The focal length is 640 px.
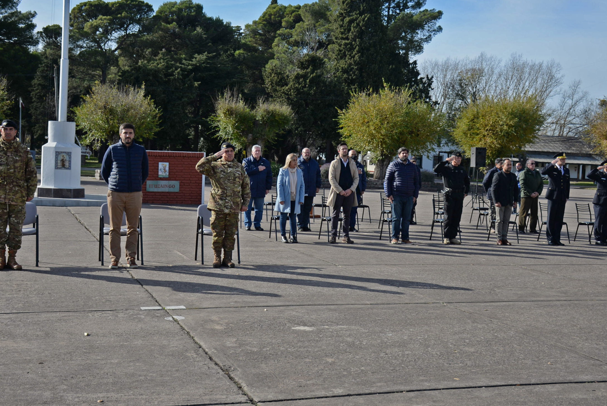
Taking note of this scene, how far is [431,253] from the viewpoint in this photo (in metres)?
11.7

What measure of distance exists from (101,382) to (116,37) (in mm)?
64829

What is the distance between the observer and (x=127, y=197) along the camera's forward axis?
8.64 meters

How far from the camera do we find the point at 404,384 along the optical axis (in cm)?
450

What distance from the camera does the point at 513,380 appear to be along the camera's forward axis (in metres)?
4.65

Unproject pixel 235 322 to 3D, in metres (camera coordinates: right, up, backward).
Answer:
(-0.65, -1.13, -6.02)

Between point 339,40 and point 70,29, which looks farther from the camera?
point 70,29

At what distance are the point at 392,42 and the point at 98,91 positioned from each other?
3000cm

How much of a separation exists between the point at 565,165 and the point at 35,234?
36.8 ft

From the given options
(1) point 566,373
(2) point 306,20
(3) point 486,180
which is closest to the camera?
(1) point 566,373

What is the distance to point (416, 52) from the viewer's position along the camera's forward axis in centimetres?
6121

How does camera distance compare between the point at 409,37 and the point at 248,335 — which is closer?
the point at 248,335

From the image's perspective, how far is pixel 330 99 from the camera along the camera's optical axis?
172 feet

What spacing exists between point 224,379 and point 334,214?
827 centimetres

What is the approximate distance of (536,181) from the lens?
15.3 metres

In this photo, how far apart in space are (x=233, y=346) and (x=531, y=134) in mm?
39709

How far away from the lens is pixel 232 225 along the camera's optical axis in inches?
350

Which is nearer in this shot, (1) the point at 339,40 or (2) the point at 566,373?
(2) the point at 566,373

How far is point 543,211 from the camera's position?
900 inches

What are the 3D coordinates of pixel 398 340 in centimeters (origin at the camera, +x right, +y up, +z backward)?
(84, -121, -564)

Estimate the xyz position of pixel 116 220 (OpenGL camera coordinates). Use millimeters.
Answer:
(-2570, -244, -8700)

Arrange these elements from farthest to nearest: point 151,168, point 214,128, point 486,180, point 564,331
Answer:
1. point 214,128
2. point 151,168
3. point 486,180
4. point 564,331

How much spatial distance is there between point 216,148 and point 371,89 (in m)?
15.2
